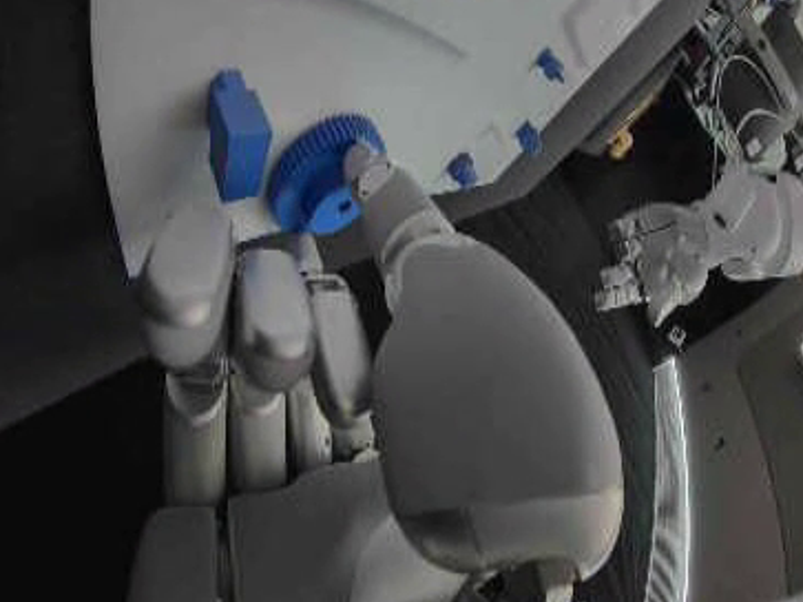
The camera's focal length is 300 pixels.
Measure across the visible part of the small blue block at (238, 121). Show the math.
Physical size ≈ 3.1 cm
Opposite edges: (233, 72), (246, 198)
Size in the image = √((246 − 233)² + (198 − 72)²) = 127 px
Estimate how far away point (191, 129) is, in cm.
8.1
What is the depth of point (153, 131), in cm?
7.2
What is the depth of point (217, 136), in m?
0.072
